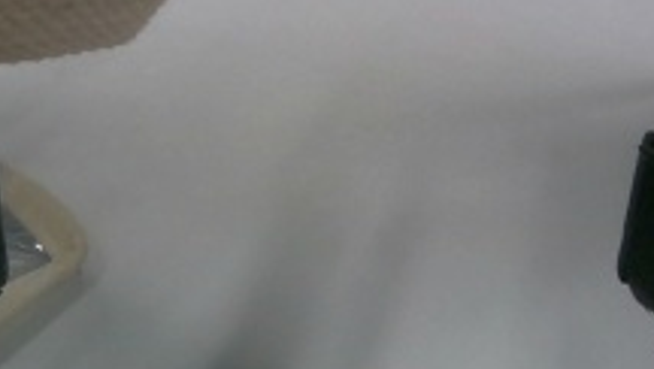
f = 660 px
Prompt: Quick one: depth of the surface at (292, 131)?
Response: 9.4 in

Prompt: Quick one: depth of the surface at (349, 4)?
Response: 12.8 in

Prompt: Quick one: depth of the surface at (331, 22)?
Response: 12.1 in

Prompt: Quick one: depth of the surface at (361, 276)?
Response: 7.7 in

